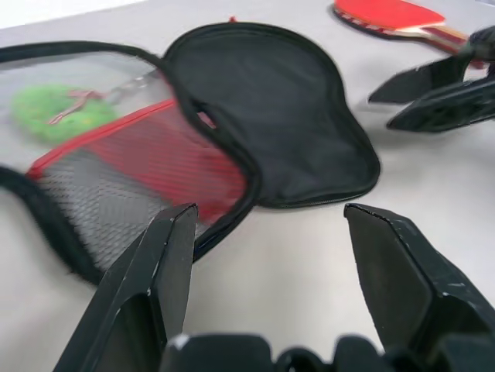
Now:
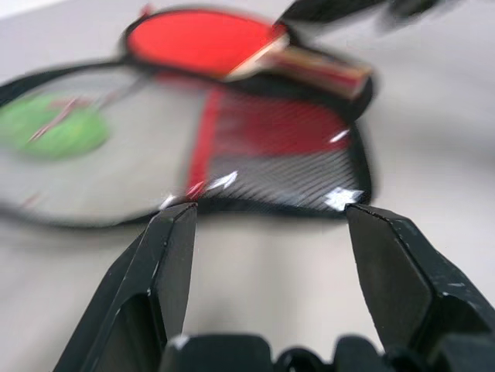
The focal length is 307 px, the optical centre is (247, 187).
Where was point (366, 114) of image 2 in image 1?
hidden
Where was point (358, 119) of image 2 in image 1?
hidden
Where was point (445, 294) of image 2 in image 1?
on the gripper
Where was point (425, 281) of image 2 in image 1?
on the gripper
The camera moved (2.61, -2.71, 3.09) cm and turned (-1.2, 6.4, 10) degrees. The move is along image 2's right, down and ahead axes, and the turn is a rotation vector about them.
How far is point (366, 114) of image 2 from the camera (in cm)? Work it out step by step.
In image 1: hidden, so can't triangulate
Depth: about 26.7 cm
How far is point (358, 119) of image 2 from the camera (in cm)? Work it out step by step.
In image 1: hidden, so can't triangulate
Depth: about 25.5 cm
